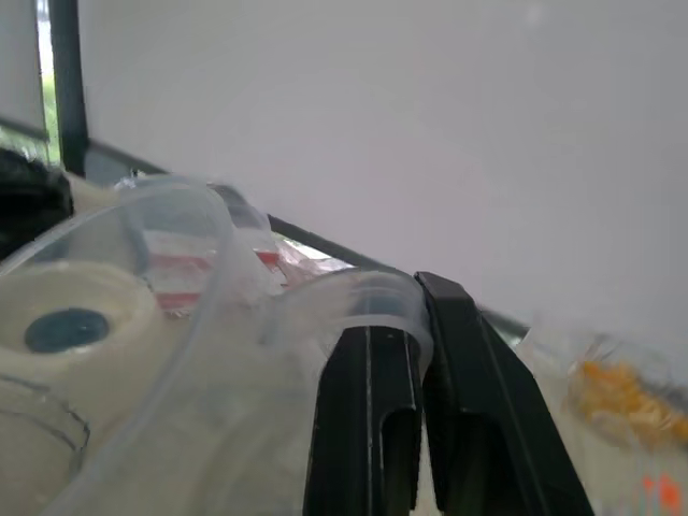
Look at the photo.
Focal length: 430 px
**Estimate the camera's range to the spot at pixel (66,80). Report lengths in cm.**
91.3 centimetres.

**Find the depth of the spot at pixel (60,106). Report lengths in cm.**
93.5 centimetres.

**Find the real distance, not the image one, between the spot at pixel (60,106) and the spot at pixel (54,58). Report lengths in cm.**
10.3 centimetres.

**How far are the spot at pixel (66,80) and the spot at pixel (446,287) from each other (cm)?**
110.7 centimetres.

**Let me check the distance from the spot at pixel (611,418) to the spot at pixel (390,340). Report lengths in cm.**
54.0 centimetres.

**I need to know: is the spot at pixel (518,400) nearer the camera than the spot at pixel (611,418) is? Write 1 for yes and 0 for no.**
1

